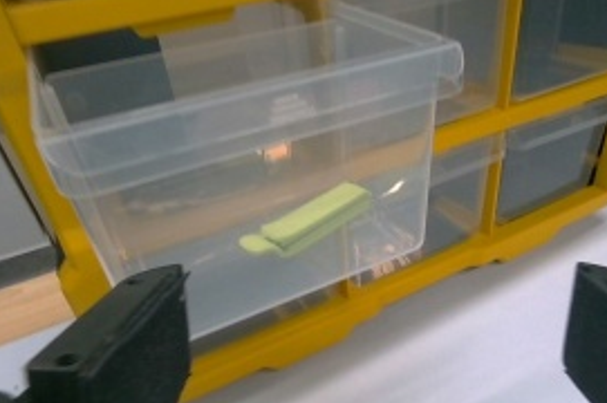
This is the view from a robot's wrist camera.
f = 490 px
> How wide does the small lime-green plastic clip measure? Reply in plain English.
It measures about 1.3 cm.
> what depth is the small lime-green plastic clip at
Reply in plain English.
It's about 16.4 cm away.
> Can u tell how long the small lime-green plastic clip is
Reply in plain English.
4.4 cm end to end.
